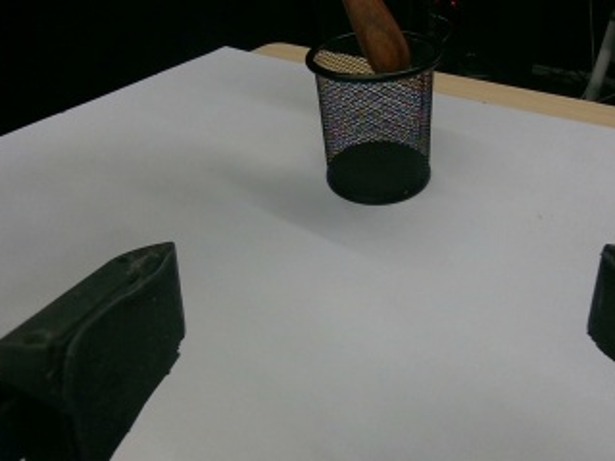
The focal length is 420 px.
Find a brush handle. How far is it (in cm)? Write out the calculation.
Pixel: (373, 25)
Edges: (358, 41), (397, 24)
Span in pixels = √((397 − 358)² + (41 − 24)²) = 43 px
Actual span ≈ 2.6 cm
Distance = focal length × actual span / span in pixels = 420 × 2.6 / 43 = 25.4 cm
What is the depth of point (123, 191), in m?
0.347
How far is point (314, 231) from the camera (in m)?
0.291
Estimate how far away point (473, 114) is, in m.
0.402
